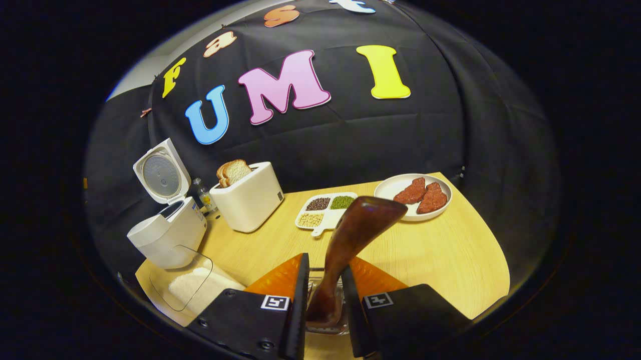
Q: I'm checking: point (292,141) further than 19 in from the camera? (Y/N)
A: Y.
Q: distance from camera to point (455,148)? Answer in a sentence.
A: The z-distance from the camera to point (455,148) is 20.5 in.
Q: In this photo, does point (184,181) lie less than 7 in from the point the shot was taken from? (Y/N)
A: N.
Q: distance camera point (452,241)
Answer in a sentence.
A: Seen from the camera, point (452,241) lies at a depth of 8.0 in.
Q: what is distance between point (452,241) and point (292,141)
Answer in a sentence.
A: The vector from point (452,241) to point (292,141) has a length of 24.7 in.
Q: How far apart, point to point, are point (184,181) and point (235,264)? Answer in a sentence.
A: The vector from point (184,181) to point (235,264) has a length of 15.3 in.
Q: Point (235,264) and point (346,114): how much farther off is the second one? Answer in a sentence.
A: Subtracting the depth of point (235,264) from that of point (346,114) gives 9.1 in.
